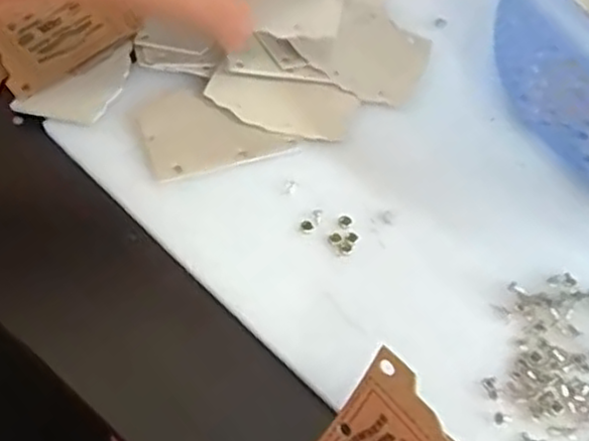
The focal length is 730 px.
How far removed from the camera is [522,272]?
15.27 inches

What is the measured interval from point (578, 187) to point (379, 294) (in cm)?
14.0

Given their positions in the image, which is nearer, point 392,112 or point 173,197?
point 173,197

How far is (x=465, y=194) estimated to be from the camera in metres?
0.412

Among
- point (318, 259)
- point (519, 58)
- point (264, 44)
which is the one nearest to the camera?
point (318, 259)

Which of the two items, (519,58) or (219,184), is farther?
(519,58)

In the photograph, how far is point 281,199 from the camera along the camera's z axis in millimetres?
388

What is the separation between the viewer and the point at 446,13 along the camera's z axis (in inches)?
19.40

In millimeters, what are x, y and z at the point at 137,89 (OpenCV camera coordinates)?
(-90, -76, 409)

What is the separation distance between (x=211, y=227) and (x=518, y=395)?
0.540ft

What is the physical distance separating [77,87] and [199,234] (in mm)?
117

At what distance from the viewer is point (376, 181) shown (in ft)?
1.336

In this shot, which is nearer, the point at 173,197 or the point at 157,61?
the point at 173,197

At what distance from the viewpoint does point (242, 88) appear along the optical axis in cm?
41.2

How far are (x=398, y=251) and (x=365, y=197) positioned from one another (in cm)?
3.5

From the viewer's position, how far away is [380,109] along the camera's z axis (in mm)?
432

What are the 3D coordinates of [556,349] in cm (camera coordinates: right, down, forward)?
(12.3, 6.1, 36.6)

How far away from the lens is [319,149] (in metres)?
0.409

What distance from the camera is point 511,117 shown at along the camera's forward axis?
45.2 cm

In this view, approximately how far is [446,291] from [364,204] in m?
0.061

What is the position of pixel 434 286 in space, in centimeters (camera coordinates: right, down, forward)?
(6.9, 3.2, 37.7)

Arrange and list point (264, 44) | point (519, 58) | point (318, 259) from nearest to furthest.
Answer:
1. point (318, 259)
2. point (264, 44)
3. point (519, 58)

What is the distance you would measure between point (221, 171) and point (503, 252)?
0.153 metres
